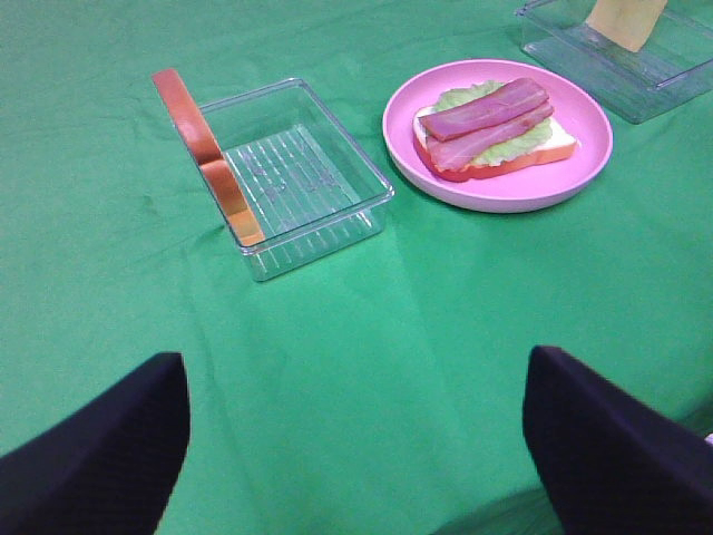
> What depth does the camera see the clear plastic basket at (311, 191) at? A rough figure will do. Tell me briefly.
51 cm.
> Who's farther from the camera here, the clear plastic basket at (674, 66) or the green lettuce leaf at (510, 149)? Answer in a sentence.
I'd go with the clear plastic basket.
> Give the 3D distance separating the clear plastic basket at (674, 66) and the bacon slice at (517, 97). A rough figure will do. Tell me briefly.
roughly 25 cm
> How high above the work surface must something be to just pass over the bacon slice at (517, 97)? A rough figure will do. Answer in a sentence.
It reaches 5 cm.
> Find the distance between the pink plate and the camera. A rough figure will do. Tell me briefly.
Roughly 50 cm from the viewpoint.
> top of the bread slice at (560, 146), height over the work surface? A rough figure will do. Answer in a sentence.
Its top is 3 cm up.
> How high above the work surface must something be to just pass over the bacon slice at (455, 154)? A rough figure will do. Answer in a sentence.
Its top is 4 cm up.
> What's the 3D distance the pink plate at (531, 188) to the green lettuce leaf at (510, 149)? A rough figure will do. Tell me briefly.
Looks like 4 cm.
